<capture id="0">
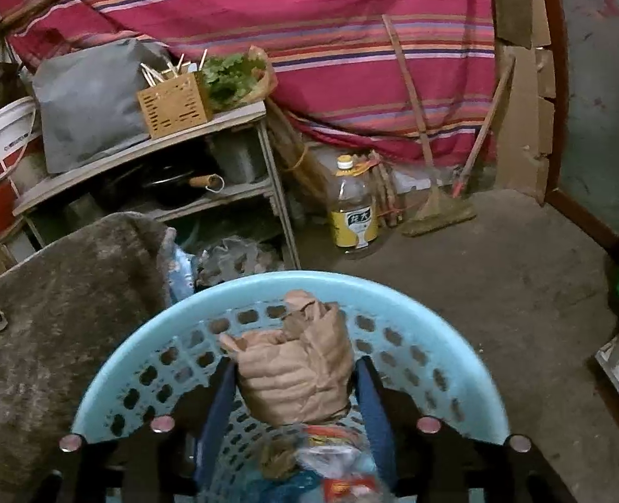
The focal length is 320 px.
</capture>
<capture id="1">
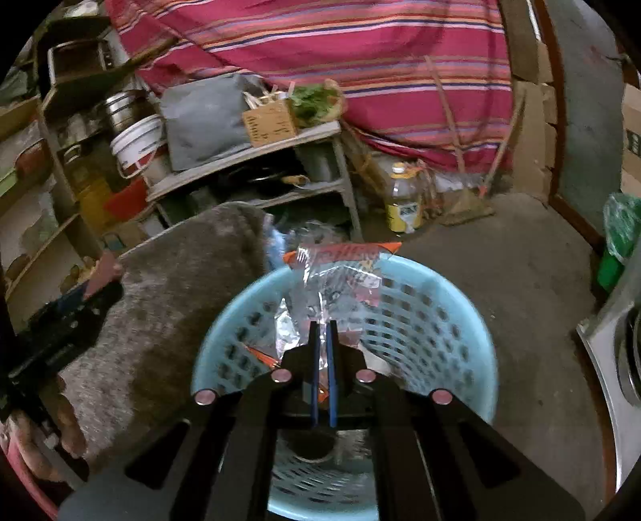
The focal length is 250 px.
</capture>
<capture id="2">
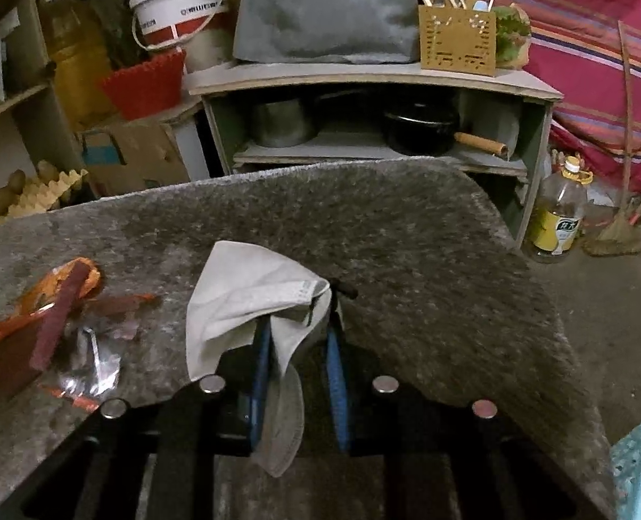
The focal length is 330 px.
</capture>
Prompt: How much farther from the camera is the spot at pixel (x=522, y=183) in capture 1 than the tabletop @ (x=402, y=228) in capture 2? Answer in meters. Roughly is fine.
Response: 0.78

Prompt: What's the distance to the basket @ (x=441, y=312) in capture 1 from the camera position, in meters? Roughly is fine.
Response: 0.21

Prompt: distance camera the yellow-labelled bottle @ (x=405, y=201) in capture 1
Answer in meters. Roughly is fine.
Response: 0.97

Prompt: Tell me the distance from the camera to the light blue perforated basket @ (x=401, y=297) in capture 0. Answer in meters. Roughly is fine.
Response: 0.20

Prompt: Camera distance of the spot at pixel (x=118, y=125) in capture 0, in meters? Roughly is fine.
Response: 0.69

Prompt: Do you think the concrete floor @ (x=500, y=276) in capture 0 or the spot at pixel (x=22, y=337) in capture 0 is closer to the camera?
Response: spot at pixel (x=22, y=337) in capture 0

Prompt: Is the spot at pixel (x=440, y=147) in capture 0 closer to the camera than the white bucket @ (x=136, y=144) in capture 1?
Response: no

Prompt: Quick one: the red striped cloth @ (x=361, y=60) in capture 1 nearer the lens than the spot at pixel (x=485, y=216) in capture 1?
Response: yes

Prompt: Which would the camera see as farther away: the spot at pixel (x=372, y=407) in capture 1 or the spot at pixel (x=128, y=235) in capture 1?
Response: spot at pixel (x=128, y=235) in capture 1

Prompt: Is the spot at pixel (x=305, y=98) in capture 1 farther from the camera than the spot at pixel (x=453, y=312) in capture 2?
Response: yes

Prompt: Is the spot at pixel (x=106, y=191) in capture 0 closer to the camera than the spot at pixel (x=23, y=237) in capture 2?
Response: no

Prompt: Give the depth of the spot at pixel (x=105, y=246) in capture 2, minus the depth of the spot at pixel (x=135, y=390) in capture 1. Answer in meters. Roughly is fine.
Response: 0.10

